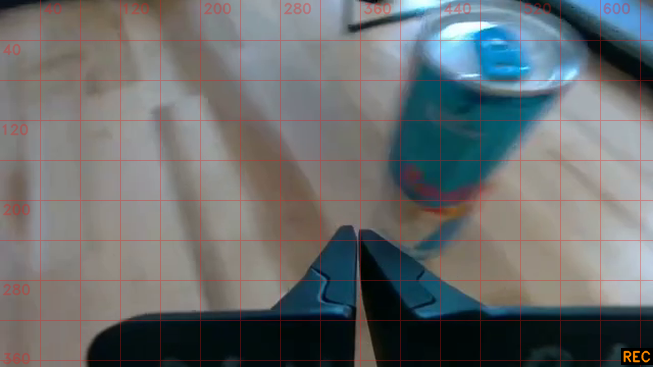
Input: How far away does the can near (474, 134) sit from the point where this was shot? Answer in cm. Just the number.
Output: 12
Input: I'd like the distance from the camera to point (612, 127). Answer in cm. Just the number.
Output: 27
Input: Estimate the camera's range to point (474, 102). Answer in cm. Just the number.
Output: 11
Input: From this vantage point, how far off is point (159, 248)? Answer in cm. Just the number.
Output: 21
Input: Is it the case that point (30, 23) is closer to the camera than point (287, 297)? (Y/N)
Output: N
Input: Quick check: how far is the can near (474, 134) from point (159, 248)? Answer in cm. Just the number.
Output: 19
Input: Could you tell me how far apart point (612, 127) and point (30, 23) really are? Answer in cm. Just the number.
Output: 58
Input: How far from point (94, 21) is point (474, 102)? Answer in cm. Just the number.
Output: 42
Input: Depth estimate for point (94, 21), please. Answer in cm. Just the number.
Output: 36
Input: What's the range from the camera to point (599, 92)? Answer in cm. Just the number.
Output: 29
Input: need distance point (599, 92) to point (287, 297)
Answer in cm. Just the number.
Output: 36
